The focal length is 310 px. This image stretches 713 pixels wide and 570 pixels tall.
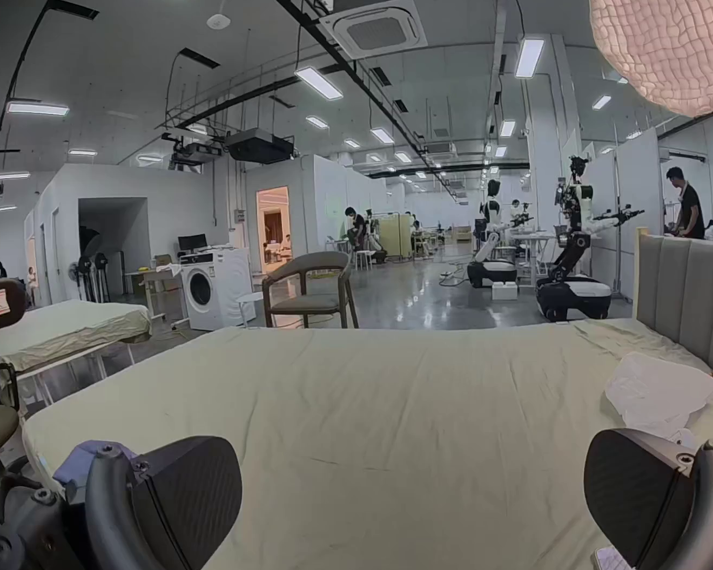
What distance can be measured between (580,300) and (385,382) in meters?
2.271

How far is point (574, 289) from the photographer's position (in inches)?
86.79

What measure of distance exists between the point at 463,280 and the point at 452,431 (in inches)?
173.30

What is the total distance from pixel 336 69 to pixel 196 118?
3.291 metres

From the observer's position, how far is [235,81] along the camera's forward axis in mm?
6436

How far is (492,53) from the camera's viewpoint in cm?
525.0

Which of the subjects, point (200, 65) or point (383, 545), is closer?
point (383, 545)

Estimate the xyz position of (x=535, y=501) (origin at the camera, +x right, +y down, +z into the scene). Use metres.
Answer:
(0.250, 0.332, 0.329)

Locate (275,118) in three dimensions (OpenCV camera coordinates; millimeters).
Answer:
(-2531, -4778, 8038)

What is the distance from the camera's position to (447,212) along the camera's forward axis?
7836mm

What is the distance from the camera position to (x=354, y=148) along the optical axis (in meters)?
8.484

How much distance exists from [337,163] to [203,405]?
27.772 ft

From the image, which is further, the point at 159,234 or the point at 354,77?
the point at 159,234

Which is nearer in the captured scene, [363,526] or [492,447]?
[363,526]

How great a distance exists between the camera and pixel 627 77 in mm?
788

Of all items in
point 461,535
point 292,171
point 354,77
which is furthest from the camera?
point 292,171

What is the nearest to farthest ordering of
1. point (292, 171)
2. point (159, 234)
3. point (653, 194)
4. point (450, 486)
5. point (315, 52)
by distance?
point (450, 486)
point (653, 194)
point (315, 52)
point (159, 234)
point (292, 171)

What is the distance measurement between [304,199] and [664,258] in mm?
7848

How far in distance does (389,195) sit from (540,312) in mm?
6399

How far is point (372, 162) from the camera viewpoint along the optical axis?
8388 mm

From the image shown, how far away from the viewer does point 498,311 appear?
295.3 centimetres

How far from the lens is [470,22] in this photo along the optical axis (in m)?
4.359

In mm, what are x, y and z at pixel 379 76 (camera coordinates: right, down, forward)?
(370, -5462, 6904)
